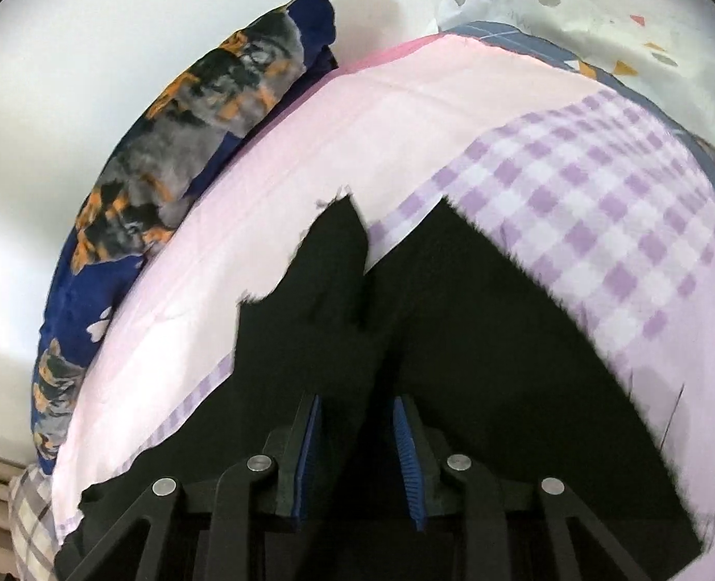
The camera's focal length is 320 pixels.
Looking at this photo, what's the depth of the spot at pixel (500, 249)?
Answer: 130 millimetres
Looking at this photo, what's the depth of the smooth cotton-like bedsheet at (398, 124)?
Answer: 214 millimetres
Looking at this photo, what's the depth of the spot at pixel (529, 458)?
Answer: 88 millimetres
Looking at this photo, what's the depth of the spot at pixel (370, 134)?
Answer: 225 millimetres
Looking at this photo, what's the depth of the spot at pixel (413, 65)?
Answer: 261 millimetres
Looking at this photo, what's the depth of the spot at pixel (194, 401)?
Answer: 193 millimetres
